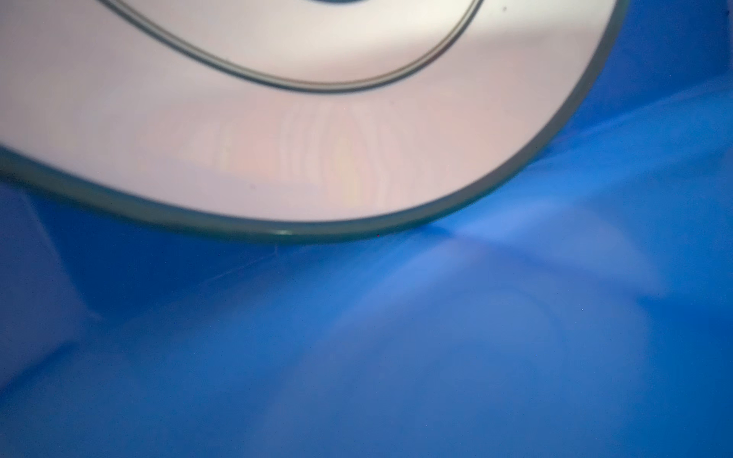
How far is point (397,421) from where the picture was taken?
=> 0.064 m.
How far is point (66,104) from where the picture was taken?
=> 0.053 m.
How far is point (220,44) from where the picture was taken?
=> 0.066 m.
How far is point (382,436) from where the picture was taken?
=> 0.099 m.
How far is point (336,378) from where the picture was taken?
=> 0.099 m.
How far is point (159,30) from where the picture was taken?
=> 0.062 m.
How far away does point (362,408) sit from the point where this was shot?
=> 0.101 m.
